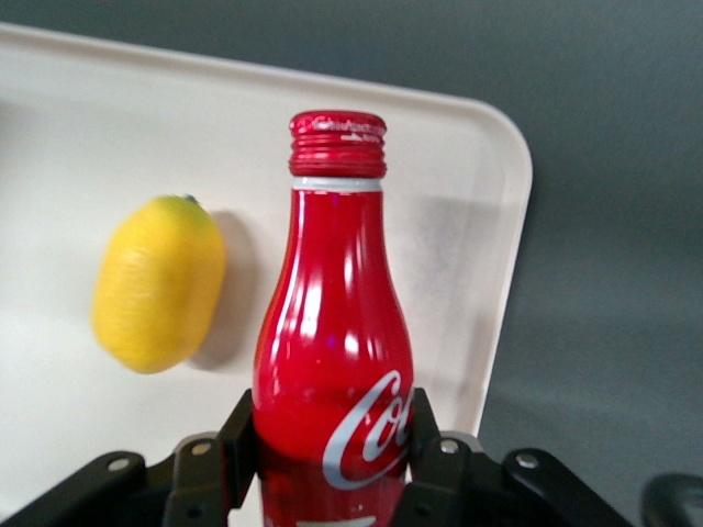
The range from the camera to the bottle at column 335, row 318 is 10.7 cm.
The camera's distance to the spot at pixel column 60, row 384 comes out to 23.1 cm.
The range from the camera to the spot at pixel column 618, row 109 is 20.5 cm.
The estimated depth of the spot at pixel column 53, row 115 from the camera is 22.8 cm.
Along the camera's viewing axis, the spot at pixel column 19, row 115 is 23.0 cm out.
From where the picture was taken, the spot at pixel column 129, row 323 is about 16.6 cm away.
